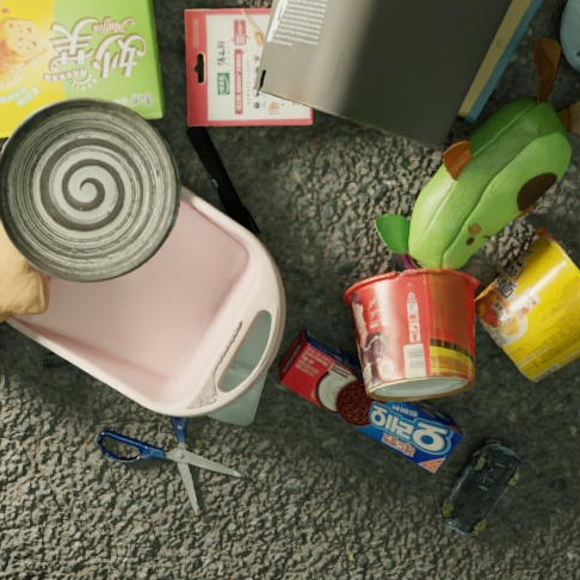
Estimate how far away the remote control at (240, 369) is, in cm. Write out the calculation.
Edge pixels: (267, 313), (228, 424)
True size parallel to the image plane ≈ 12.8 cm
Size in pixels = √((267 − 228)² + (424 − 313)²) = 118 px
Focal length ≈ 1100 px
Depth = focal length × true size ÷ size in pixels = 1100 × 12.8 ÷ 118 = 119.3 cm
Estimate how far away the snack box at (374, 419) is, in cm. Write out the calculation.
Edge pixels: (285, 352), (452, 452)
True size parallel to the image plane ≈ 21.1 cm
Size in pixels = √((452 − 285)² + (452 − 352)²) = 195 px
Depth = focal length × true size ÷ size in pixels = 1100 × 21.1 ÷ 195 = 119.0 cm
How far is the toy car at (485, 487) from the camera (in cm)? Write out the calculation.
Edge pixels: (508, 446), (453, 530)
True size parallel to the image plane ≈ 11.4 cm
Size in pixels = √((508 − 453)² + (530 − 446)²) = 100 px
Depth = focal length × true size ÷ size in pixels = 1100 × 11.4 ÷ 100 = 125.4 cm
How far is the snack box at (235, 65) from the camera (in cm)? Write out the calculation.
Edge pixels: (187, 110), (313, 110)
True size parallel to the image plane ≈ 12.5 cm
Size in pixels = 313 − 187 = 126 px
Depth = focal length × true size ÷ size in pixels = 1100 × 12.5 ÷ 126 = 109.1 cm
